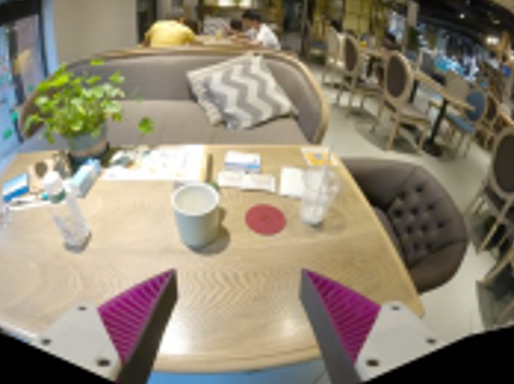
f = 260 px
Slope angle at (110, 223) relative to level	0 deg
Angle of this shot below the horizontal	41 deg
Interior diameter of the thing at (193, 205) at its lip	8 centimeters
